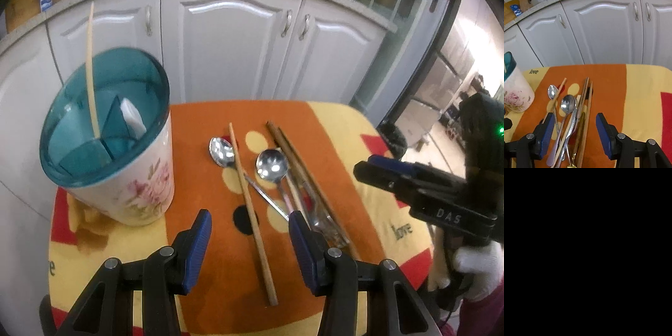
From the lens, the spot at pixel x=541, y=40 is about 755 millimeters away.
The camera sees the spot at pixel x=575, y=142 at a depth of 179 millimeters.
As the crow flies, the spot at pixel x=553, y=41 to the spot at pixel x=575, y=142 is 758 millimeters.
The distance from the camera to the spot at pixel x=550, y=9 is 528 millimeters.
